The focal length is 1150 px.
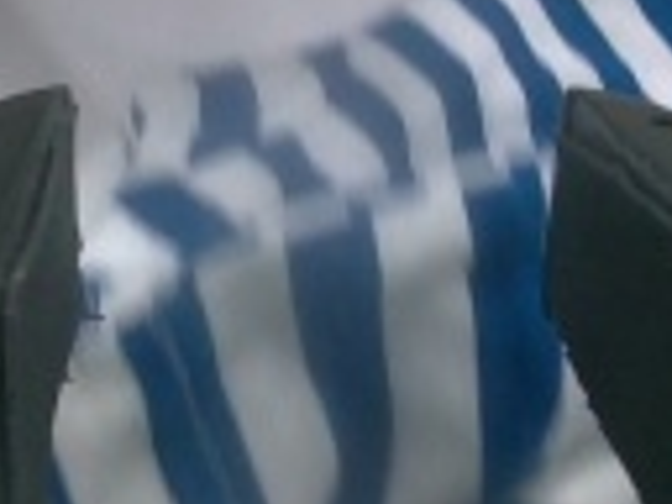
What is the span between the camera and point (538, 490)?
17.6 cm

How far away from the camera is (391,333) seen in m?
0.174

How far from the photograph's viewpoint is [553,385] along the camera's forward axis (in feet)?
0.582

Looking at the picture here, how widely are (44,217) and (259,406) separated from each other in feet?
0.317

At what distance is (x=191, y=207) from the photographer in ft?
0.656

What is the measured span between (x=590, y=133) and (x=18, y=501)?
2.08 inches

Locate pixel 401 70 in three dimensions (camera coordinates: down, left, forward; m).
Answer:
(-0.035, -0.012, 0.220)

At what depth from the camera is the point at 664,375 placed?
0.274 feet

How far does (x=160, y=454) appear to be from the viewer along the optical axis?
172mm

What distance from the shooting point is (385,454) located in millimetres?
174

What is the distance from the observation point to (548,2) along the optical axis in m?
0.226

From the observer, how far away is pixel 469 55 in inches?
8.68

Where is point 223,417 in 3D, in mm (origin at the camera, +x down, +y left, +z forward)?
(24, 17, 173)

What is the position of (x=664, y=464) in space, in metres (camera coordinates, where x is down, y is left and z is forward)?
(0.014, -0.022, 0.084)
